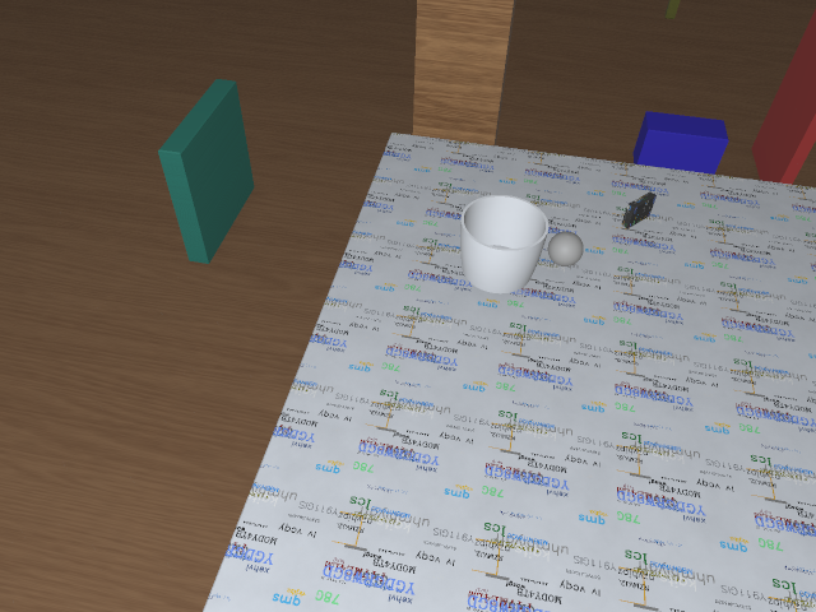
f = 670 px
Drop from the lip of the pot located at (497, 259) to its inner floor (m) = 0.095
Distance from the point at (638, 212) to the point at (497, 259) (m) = 0.325
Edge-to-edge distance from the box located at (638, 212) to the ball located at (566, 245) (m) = 0.126
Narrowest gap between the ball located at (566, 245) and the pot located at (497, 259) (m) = 0.022
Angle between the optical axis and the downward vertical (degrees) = 43
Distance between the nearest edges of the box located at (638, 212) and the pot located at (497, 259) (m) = 0.194
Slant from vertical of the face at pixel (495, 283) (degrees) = 9
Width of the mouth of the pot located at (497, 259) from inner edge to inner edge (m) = 0.125
